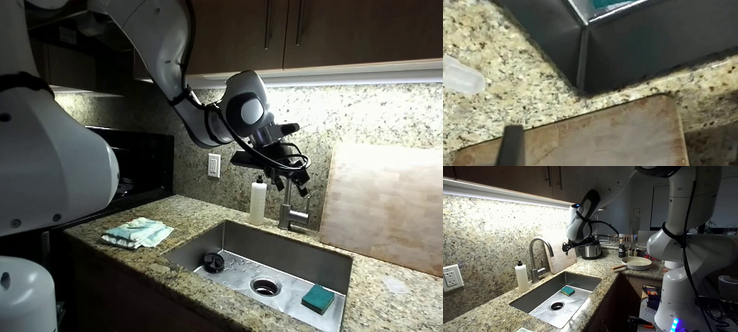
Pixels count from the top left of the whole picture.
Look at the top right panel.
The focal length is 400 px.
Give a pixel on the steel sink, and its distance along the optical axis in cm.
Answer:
[697,29], 51.4 cm

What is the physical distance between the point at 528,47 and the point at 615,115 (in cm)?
14.8

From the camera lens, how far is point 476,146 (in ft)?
2.061

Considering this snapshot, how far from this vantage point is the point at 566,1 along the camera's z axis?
1.935ft

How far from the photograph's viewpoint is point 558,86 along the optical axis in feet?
1.678

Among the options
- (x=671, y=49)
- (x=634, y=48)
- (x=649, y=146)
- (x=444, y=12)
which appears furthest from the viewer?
(x=634, y=48)

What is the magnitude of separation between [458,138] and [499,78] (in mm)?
178

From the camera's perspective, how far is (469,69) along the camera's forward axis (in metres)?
0.485

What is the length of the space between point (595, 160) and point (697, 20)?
8.71 inches

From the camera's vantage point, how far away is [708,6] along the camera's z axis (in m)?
0.529

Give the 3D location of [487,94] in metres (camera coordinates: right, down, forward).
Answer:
(-0.141, 0.015, 0.531)

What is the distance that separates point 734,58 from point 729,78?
1.19 inches

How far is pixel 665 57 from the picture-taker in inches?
20.01

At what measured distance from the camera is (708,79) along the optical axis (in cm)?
48.3

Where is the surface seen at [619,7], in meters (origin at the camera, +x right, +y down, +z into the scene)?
(0.042, -0.113, 0.603)

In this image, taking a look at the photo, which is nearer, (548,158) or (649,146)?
(649,146)

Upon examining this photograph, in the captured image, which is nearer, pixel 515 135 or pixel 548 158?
pixel 515 135

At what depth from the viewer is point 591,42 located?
0.605 meters
